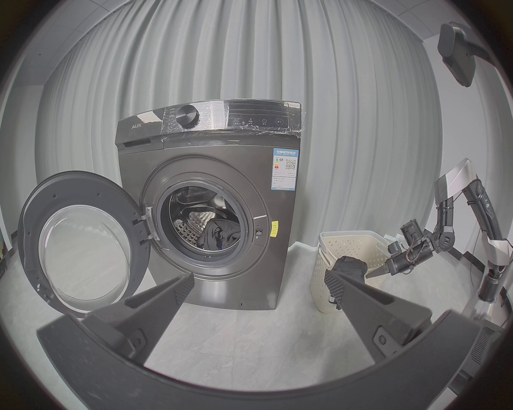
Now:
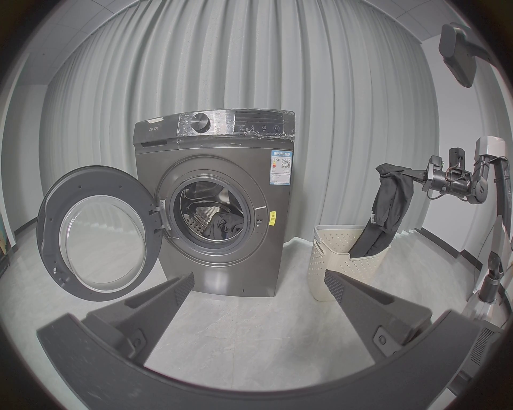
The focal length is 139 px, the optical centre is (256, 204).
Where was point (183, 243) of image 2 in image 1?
[174, 255]
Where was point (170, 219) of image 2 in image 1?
[158, 228]
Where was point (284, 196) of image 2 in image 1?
[288, 202]
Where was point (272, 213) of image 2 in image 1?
[274, 223]
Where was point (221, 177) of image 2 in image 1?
[213, 182]
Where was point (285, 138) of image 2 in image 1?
[290, 134]
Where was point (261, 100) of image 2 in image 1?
[260, 94]
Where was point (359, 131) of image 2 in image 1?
[364, 130]
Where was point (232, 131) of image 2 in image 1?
[226, 126]
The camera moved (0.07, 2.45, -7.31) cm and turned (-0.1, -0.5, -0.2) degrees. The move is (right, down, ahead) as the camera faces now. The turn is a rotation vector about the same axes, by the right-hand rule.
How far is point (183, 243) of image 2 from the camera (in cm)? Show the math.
In image 1: (174, 255)
Lens distortion: too large to triangulate
Estimated depth ≈ 54.2 cm
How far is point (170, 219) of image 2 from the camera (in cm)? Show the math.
In image 1: (158, 228)
Lens distortion: too large to triangulate
Estimated depth ≈ 50.4 cm
